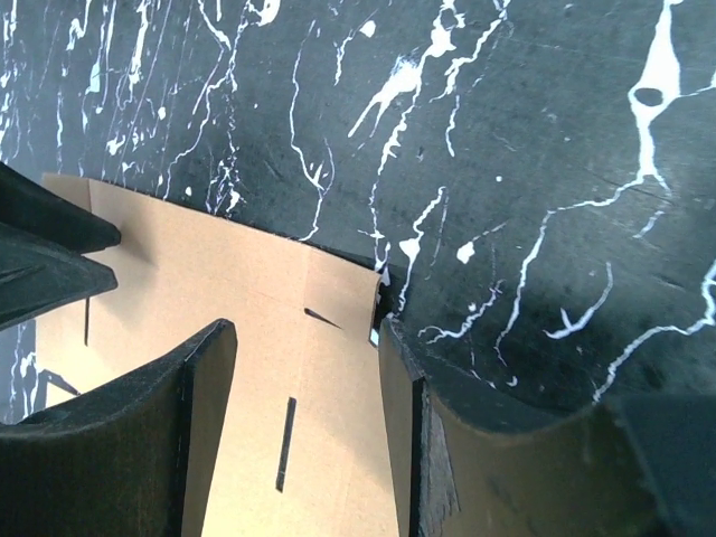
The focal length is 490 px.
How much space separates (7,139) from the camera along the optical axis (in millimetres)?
391

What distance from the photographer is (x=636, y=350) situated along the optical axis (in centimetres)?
13.8

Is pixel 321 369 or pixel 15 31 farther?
pixel 15 31

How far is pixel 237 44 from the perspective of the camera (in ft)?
0.723

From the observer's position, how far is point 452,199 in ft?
0.544

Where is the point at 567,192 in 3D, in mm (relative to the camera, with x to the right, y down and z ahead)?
(61, -22, 145)

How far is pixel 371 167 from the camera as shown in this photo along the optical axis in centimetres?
18.3

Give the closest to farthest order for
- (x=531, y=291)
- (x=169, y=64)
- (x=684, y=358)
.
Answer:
(x=684, y=358), (x=531, y=291), (x=169, y=64)

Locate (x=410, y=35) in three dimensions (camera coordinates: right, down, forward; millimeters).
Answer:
(18, -81, 170)

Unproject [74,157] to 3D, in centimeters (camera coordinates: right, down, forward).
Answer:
(-19.6, -7.7, 32.2)

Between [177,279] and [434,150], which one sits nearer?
[434,150]

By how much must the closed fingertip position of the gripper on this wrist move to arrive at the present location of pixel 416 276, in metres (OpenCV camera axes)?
(0.038, -0.016, 0.027)

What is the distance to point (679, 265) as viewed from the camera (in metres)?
0.131

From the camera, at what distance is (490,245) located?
16.0 cm

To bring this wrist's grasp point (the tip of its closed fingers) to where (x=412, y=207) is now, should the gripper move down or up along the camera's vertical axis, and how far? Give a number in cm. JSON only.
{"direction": "up", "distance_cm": 4.1}

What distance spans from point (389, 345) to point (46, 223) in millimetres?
242

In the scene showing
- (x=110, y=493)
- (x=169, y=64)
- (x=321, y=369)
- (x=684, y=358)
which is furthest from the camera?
(x=169, y=64)

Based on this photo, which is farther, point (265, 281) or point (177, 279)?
point (177, 279)

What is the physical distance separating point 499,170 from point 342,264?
6.9 cm

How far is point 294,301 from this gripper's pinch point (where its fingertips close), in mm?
63

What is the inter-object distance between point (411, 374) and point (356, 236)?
0.099m

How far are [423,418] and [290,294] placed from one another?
0.136 m

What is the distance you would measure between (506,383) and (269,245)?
0.376 feet

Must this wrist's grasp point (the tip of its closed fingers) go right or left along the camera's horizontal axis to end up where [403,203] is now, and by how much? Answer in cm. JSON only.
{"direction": "right", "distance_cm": 3.3}

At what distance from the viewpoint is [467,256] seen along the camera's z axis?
16.4 cm

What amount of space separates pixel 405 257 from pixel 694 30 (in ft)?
0.332

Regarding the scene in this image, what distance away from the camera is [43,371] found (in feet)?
1.266
